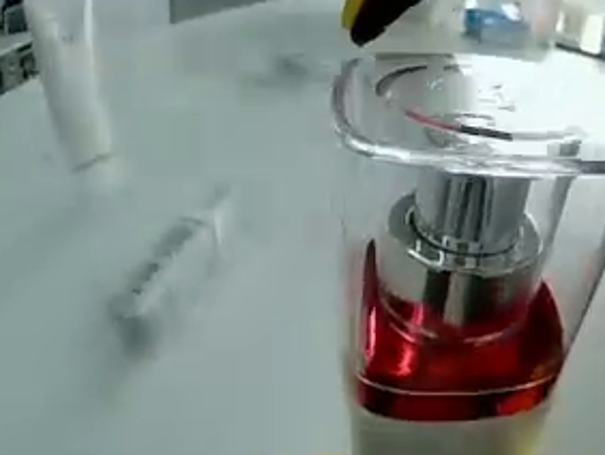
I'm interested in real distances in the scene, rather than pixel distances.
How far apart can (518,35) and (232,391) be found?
84.2 cm

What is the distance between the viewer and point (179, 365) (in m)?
0.22

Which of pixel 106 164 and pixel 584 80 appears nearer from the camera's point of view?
pixel 106 164

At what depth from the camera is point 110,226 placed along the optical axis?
1.107 feet

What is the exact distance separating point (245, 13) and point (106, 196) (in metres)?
0.92

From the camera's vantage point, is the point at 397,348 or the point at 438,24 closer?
the point at 397,348

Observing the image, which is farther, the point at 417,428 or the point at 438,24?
the point at 438,24

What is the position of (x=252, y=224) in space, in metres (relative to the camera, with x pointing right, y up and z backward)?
(-0.036, 0.002, -0.320)

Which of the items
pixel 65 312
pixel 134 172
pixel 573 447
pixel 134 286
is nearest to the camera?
pixel 573 447

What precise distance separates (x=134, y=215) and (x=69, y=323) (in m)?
0.11

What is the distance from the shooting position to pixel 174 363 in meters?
0.23

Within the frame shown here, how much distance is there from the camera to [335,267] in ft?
0.90

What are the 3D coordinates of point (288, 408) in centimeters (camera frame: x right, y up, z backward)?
(-0.9, -8.2, -19.8)

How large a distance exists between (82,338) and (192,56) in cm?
62.7

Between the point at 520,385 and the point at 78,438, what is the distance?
211mm

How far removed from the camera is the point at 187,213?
33.9 centimetres

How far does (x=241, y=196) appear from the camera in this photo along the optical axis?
1.150 feet

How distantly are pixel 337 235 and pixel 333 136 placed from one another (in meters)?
0.16

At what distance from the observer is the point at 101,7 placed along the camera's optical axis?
2.20 m

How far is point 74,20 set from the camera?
29.6 cm

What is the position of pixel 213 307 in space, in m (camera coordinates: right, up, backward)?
(-0.052, -0.045, -0.256)

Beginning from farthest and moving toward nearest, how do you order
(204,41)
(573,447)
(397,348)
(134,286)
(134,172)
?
(204,41) > (134,172) > (134,286) > (573,447) > (397,348)

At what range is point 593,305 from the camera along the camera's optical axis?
22.2 cm
